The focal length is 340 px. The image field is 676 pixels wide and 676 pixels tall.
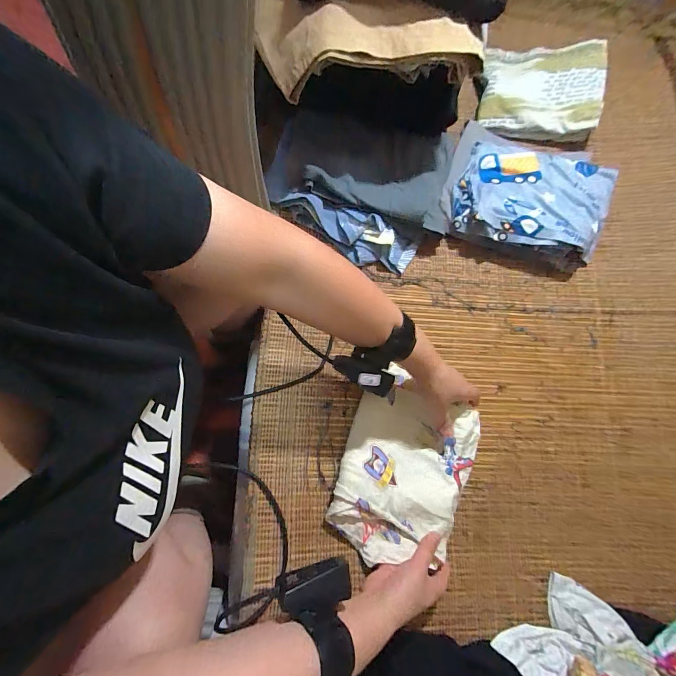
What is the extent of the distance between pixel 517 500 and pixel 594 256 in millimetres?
416

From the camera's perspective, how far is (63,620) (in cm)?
20.3

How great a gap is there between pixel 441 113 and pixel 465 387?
0.453m

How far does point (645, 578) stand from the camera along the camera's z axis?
0.467 metres

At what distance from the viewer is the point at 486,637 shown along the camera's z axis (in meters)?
0.435

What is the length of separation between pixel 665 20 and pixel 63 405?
1127 millimetres

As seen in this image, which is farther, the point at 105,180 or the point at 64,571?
the point at 64,571

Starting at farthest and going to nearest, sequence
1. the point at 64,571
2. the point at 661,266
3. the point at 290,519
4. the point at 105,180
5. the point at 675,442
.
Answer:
the point at 661,266
the point at 675,442
the point at 290,519
the point at 64,571
the point at 105,180

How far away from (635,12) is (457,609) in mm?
1079

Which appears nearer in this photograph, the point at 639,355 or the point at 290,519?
the point at 290,519

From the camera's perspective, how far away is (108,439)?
0.230 meters

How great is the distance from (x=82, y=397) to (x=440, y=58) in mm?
488

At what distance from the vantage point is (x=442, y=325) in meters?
0.533

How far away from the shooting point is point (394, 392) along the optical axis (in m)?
0.482

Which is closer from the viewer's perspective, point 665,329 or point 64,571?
point 64,571

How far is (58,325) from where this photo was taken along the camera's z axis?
0.616 feet

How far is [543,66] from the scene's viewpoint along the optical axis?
60.4cm

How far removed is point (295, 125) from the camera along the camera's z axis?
0.559m

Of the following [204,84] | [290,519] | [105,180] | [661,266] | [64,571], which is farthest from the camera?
[661,266]

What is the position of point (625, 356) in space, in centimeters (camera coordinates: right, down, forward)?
(45.1, 2.9, 53.4)

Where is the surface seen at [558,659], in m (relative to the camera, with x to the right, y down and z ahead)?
(0.275, 0.400, 0.424)

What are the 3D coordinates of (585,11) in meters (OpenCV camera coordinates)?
(0.477, -0.629, 0.655)

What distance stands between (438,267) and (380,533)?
397mm
